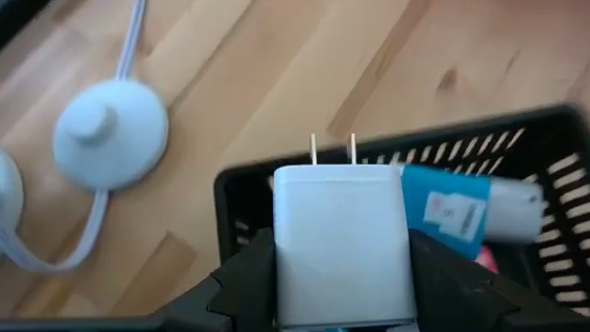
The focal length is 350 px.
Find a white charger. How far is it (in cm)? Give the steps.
Location: (343, 249)
Endpoints: (341, 164), (347, 327)
Size in the image = sqrt((347 - 341)^2 + (327 - 164)^2) = 163 px
Actual size ≈ 4.3 cm
Distance from the camera = focal length * actual size / size in the image = 350 * 4.3 / 163 = 9.2 cm
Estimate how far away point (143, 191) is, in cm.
19.7
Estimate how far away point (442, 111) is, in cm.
20.1
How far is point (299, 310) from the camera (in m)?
0.086
